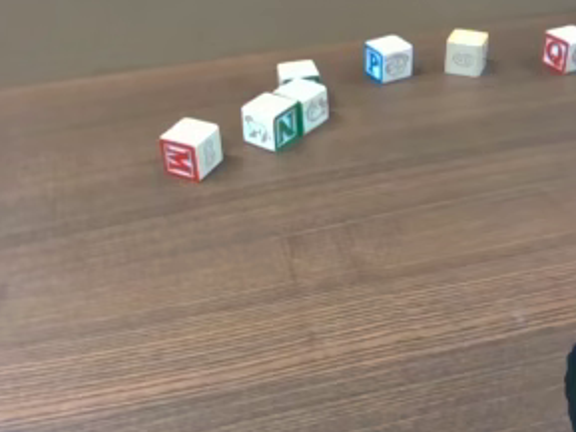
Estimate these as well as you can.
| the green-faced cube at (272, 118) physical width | 0.040 metres |
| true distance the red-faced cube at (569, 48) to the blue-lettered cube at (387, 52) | 0.149 metres |
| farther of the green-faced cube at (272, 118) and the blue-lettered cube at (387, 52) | the blue-lettered cube |
